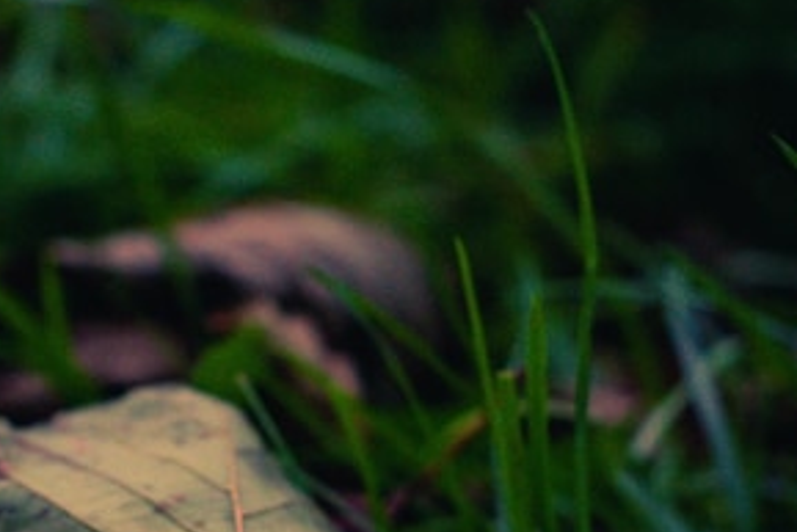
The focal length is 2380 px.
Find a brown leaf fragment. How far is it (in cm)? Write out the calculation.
Position in the image: (263, 263)
Edges: (53, 252), (423, 271)
Span in pixels = sqrt((423 - 53)^2 + (271 - 252)^2) = 370 px
Real span ≈ 5.2 cm
Distance from the camera = focal length * real span / span in pixels = 2380 * 5.2 / 370 = 33.4 cm
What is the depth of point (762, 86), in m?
0.40
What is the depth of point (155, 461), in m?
0.27
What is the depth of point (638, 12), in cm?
42.3
